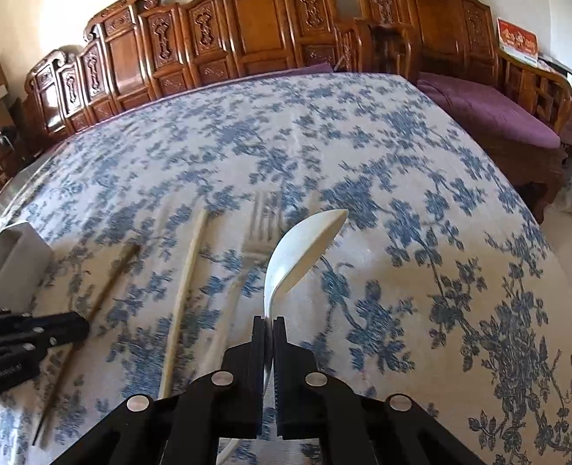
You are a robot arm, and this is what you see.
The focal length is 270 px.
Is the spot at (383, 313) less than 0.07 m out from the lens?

no

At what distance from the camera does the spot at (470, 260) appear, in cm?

16.5 cm

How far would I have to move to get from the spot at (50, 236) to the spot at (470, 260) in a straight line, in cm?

46.9 cm

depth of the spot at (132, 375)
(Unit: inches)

5.3 in

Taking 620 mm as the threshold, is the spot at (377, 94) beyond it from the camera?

no

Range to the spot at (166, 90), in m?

1.125 m

